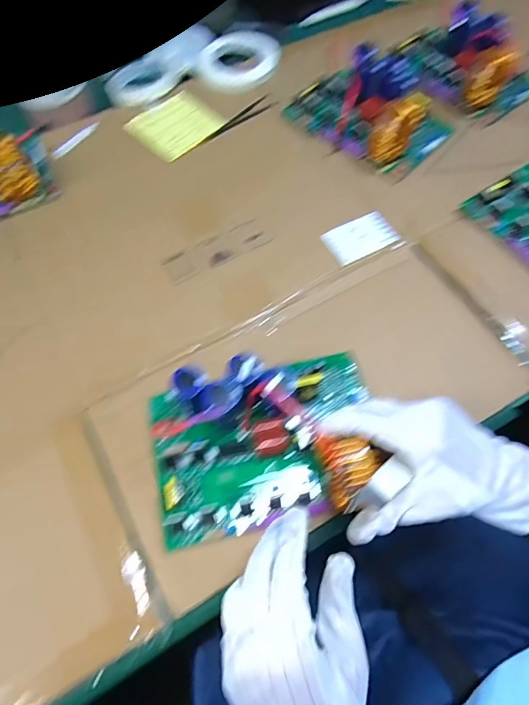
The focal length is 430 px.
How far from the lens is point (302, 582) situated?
0.270 metres

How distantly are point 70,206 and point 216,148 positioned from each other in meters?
0.200

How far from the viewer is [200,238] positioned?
0.500 m

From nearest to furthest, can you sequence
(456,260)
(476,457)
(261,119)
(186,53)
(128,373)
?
1. (476,457)
2. (128,373)
3. (456,260)
4. (261,119)
5. (186,53)

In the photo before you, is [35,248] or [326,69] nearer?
[35,248]

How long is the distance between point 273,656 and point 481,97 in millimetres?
661

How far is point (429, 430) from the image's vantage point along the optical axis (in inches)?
12.46

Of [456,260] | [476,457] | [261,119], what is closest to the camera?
[476,457]

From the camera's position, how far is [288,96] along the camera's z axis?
59.2 cm

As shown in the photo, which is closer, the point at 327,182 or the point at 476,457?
the point at 476,457

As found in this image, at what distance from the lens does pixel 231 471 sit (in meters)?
0.373

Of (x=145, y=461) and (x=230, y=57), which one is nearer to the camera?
(x=145, y=461)

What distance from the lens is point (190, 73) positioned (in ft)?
2.071

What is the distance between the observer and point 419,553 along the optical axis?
463 mm

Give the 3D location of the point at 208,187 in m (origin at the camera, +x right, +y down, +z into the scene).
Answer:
(-0.069, -0.204, 0.533)

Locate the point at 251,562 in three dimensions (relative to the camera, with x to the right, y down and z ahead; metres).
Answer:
(-0.009, 0.144, 0.295)

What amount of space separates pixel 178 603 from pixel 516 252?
482 millimetres

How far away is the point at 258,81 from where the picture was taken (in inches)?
24.48

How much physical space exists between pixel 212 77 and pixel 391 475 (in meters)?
0.601

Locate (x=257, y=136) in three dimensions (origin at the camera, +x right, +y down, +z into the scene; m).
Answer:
(-0.010, -0.288, 0.573)

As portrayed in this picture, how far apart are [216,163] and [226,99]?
0.426 feet

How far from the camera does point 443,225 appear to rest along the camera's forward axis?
50.7 cm

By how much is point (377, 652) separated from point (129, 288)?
432mm
